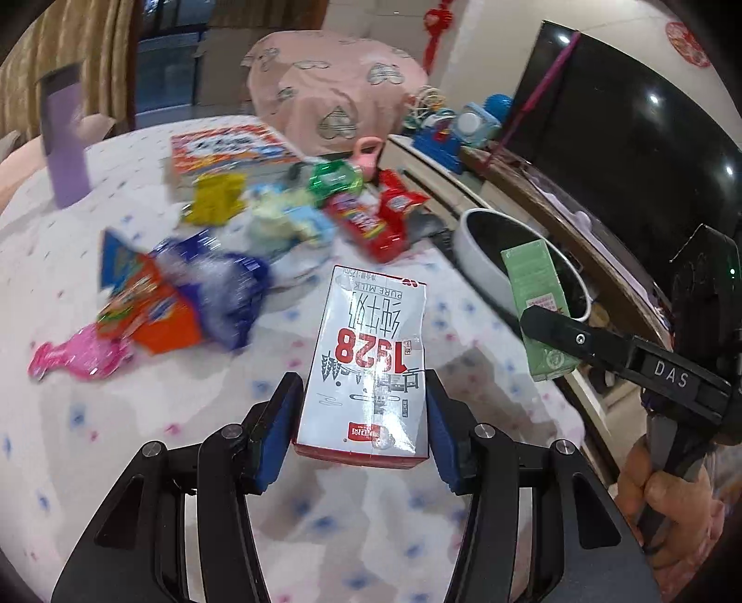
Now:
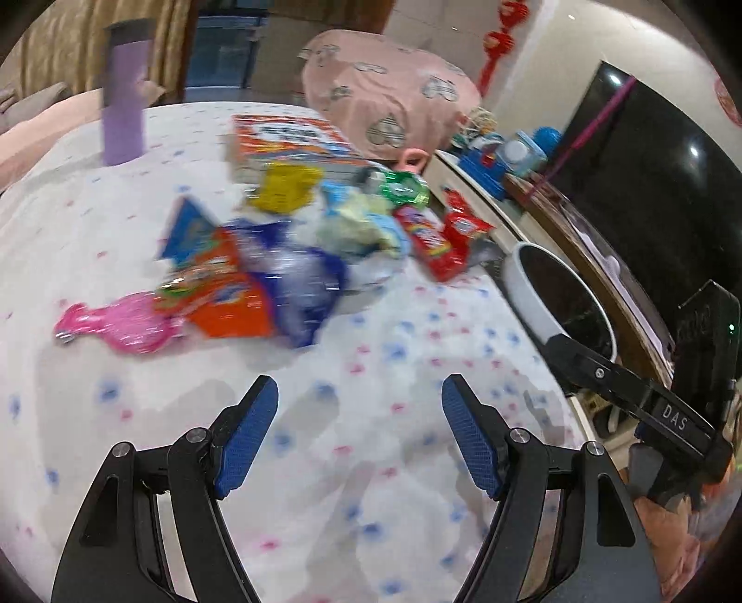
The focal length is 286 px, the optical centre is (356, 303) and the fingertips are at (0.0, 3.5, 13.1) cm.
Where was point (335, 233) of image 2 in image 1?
[255, 233]
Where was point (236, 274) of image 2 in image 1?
[160, 290]
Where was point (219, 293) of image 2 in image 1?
[153, 311]
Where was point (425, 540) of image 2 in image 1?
[385, 530]
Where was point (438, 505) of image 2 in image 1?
[396, 493]
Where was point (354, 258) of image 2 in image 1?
[280, 255]
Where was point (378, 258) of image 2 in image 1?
[299, 250]
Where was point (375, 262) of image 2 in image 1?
[296, 254]
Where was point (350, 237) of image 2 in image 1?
[270, 235]
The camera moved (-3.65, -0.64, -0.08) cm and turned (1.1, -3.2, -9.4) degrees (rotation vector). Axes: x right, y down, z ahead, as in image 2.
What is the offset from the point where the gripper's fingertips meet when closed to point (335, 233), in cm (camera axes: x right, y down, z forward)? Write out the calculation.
Match in image 1: (255, 233)
Lens distortion: too large to triangulate
Estimated depth ≈ 19.0 cm
Right of the camera = (x − centre x) × depth / focal length = (335 − 356) × 19.0 / 286 = -1.4 cm
Down from the camera = (y − centre y) × depth / focal length = (233 − 303) × 19.0 / 286 = -4.7 cm
Offset = (right, down, depth) − fingertips = (-1.4, -4.7, 19.0) − (0.0, 3.5, 13.1) = (-1.4, -8.2, 5.9) cm
Would the fingertips close on that exact spot? no
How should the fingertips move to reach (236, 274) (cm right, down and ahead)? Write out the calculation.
Match in image 1: (160, 290)
Lens distortion: too large to triangulate
Estimated depth ≈ 14.0 cm
Right of the camera ≈ -6.3 cm
Down from the camera ≈ -1.5 cm
Offset = (right, down, depth) − fingertips = (-6.3, -1.5, 14.0) − (0.0, 3.5, 13.1) = (-6.3, -5.0, 0.9) cm
Would the fingertips close on that exact spot? no
